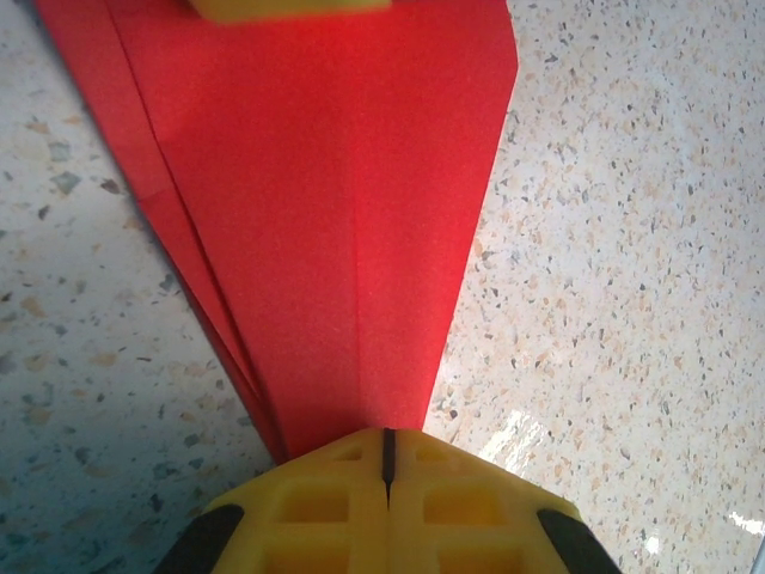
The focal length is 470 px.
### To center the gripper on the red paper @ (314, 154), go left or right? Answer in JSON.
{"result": "left"}

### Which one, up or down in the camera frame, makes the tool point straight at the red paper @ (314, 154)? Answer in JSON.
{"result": "up"}

